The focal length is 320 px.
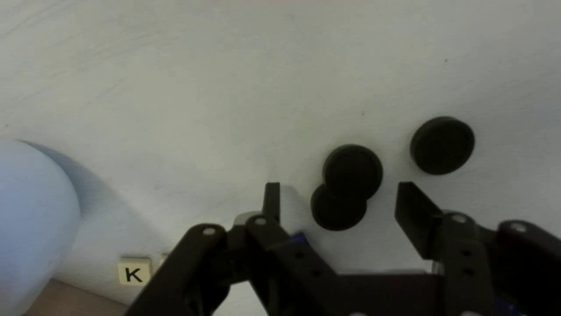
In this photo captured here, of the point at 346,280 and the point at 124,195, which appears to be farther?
the point at 124,195

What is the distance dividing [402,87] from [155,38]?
11.4cm

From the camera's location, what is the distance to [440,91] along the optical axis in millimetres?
156

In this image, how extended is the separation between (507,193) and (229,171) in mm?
160

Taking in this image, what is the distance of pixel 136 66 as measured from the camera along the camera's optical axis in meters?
0.140

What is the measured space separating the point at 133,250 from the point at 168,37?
0.412 feet

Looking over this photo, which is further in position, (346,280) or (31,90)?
(31,90)

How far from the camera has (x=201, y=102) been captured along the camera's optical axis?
0.150 meters

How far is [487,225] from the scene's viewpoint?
19.8 centimetres

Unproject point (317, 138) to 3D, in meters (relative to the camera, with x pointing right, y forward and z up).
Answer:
(0.018, 0.163, 0.011)

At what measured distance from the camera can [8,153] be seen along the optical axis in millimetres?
150

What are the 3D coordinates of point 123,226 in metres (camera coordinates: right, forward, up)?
(-0.089, 0.180, -0.037)

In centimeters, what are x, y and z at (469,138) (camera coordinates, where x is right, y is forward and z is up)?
(9.5, 16.4, 1.1)

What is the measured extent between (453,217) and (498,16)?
3.61 inches

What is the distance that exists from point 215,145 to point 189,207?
0.041 m

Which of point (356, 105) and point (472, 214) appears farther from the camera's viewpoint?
point (472, 214)

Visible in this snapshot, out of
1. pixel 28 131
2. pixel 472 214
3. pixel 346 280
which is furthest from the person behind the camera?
pixel 472 214

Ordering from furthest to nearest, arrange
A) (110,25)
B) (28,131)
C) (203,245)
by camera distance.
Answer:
(28,131)
(110,25)
(203,245)

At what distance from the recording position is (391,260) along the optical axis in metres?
0.207

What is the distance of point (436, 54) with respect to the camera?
0.148 m

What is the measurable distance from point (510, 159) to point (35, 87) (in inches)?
9.41

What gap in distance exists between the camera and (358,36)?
142mm

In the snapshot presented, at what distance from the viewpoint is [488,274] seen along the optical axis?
0.086 meters
